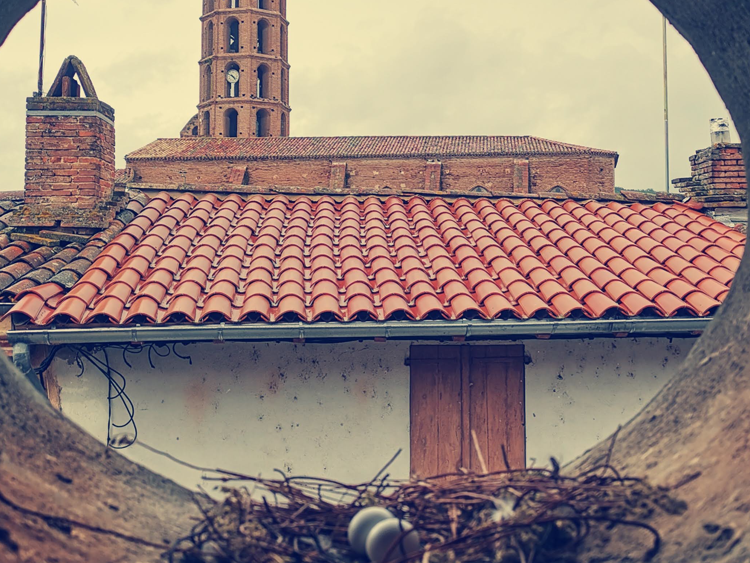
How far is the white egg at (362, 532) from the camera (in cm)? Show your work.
Endpoints: (384, 507), (352, 549)
Actual size ≈ 13.9 cm
Apparent size = √((384 - 352)² + (549 - 507)²) = 53 px
Focal length ≈ 860 px
Distance = focal length × actual size / apparent size = 860 × 13.9 / 53 = 225.5 cm
